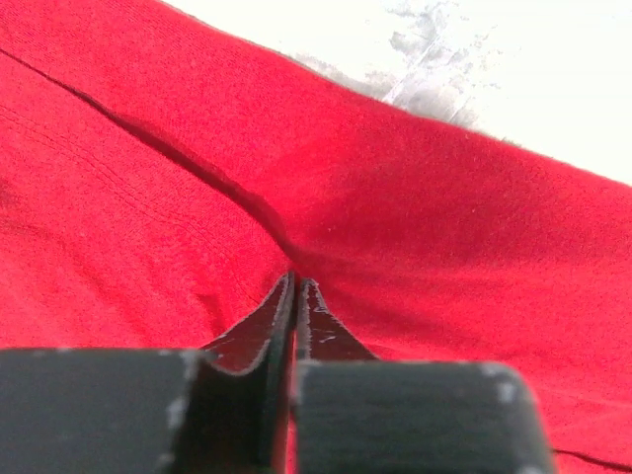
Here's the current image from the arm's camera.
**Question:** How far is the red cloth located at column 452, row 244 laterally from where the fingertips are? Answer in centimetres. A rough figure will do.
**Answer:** right: 6

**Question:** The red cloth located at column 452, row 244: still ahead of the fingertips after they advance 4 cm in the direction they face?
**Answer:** No.

